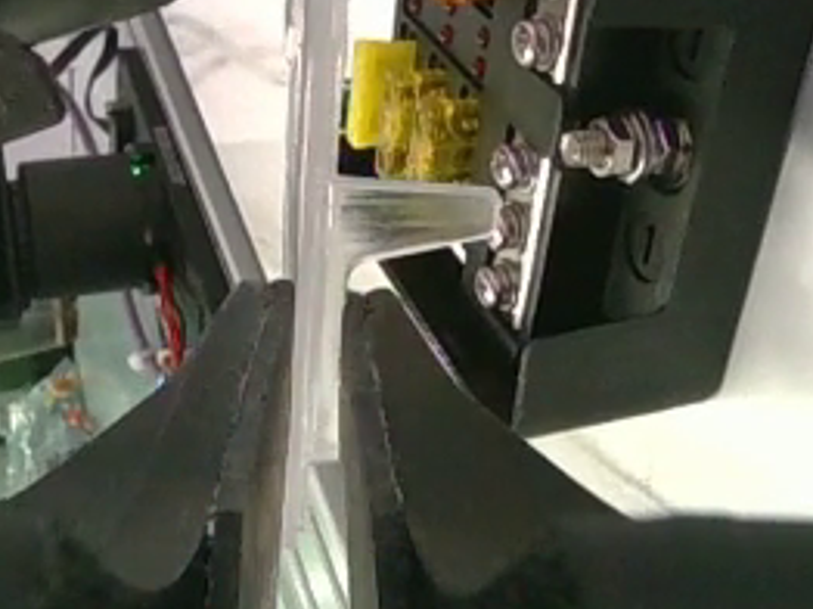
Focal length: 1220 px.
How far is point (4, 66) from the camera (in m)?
0.188
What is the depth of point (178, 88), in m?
0.532
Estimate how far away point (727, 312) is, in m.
0.170
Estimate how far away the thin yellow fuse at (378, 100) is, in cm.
20.7
